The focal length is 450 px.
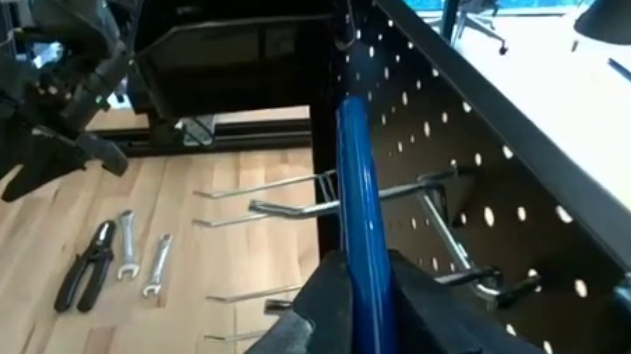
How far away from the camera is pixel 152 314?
56.3 cm

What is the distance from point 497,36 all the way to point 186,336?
3.21m

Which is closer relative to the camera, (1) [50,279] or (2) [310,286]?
(2) [310,286]

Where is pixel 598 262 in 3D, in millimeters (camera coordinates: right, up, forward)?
(53, -16, 83)

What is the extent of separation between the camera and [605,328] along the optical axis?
82mm

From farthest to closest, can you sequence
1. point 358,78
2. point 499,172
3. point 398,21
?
1. point 358,78
2. point 398,21
3. point 499,172

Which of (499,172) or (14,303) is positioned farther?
(14,303)

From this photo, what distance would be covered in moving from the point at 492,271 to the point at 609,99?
49.18 inches

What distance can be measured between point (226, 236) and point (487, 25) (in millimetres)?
3136

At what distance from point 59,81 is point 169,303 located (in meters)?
0.29

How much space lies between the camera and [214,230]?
0.68 m

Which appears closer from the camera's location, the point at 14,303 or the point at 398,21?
the point at 398,21

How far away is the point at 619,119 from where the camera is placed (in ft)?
3.43

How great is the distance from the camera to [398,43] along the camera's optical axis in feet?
0.54

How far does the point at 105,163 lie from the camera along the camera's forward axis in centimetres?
47.0

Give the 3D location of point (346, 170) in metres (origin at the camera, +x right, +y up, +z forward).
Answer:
(0.008, 0.001, 0.110)

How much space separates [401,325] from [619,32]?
199.7cm

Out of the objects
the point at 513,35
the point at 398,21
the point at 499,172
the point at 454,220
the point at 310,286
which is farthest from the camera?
the point at 513,35

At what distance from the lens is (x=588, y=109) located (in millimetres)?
1082

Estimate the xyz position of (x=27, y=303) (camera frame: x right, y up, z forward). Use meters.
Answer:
(-0.371, -0.163, 0.577)

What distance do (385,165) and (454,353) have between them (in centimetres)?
14.1

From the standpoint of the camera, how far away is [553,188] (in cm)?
9.4

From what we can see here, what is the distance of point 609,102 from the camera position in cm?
111.4
